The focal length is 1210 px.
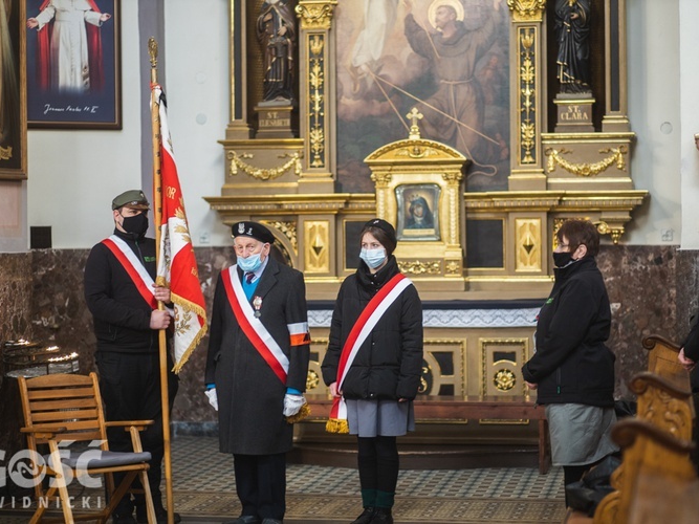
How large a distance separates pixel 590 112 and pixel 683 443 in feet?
21.6

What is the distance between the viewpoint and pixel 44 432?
5.93 meters

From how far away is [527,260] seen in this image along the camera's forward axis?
9.75 metres

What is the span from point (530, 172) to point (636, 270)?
1.15m

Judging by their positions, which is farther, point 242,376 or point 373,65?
point 373,65

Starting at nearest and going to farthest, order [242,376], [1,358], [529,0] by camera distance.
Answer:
1. [242,376]
2. [1,358]
3. [529,0]

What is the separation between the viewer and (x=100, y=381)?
686cm

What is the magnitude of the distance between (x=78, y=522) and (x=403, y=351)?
80.9 inches

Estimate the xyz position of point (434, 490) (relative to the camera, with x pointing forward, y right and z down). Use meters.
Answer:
(7.79, 0.55, 1.48)

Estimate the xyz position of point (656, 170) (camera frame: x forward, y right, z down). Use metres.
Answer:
(9.69, 2.47, -0.74)

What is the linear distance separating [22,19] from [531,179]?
13.6 feet

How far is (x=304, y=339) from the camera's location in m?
6.25

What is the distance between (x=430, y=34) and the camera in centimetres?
997

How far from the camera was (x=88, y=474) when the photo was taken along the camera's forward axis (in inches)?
228

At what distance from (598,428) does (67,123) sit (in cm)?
586

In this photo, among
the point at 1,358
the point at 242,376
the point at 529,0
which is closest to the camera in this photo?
the point at 242,376

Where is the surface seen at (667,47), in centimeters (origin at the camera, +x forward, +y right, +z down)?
(971, 255, -172)

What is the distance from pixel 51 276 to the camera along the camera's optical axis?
998 centimetres

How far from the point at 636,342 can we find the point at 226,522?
14.5 ft

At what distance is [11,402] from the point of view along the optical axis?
7.57m

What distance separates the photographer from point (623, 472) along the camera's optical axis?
4.11 metres

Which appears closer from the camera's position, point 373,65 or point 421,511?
point 421,511

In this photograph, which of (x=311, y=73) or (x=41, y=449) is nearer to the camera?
(x=41, y=449)
